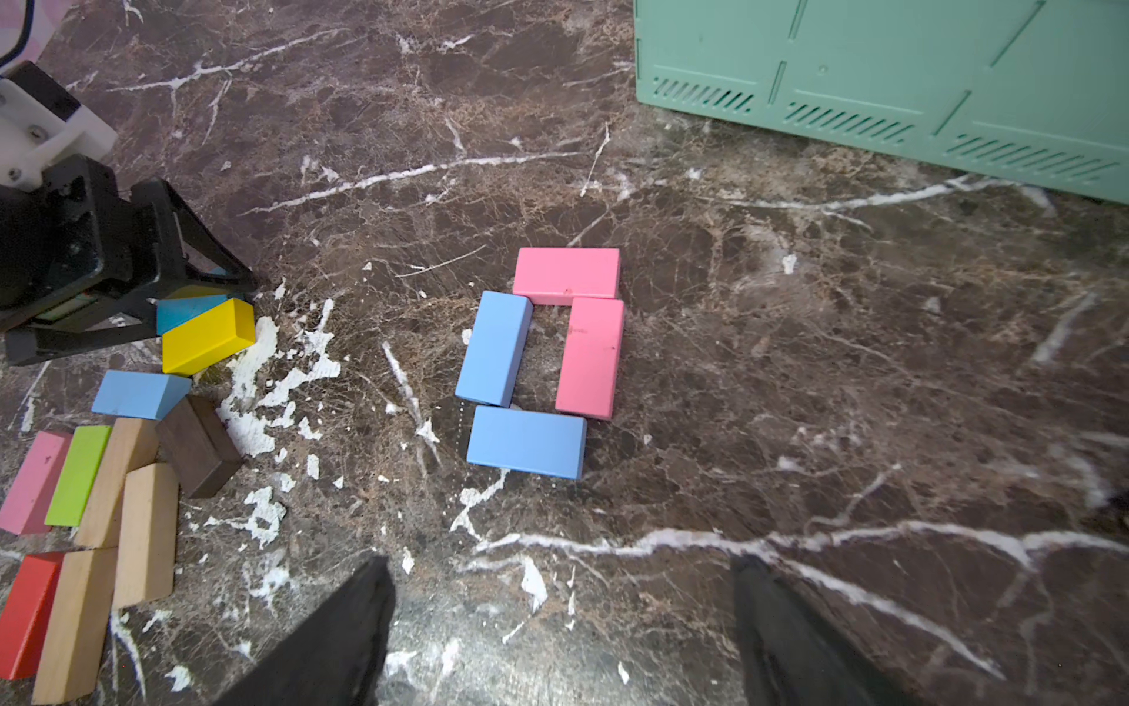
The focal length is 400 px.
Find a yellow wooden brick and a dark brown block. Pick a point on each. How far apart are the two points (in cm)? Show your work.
Yellow wooden brick: at (207, 336), depth ≈ 27.2 cm
Dark brown block: at (198, 442), depth ≈ 24.9 cm
Gap across the image ≈ 6.5 cm
Depth gap = 27.2 − 24.9 = 2.3 cm
Total distance = √(gap across the image² + depth gap²) = √(6.5² + 2.3²) = 6.9 cm
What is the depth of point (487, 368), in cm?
22.3
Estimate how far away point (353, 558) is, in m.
0.22
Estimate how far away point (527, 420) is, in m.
0.21
